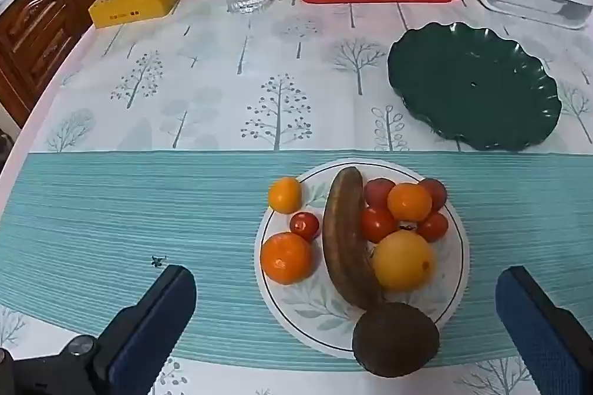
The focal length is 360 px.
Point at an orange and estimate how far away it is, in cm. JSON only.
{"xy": [286, 258], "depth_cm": 29.2}
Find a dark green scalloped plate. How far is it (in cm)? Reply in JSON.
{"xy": [459, 78], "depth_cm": 46.0}
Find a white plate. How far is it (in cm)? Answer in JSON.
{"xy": [309, 309], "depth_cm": 30.0}
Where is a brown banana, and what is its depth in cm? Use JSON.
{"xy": [351, 274], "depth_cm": 28.8}
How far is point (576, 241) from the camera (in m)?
0.332
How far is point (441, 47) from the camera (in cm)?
49.2
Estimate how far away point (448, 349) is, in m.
0.278
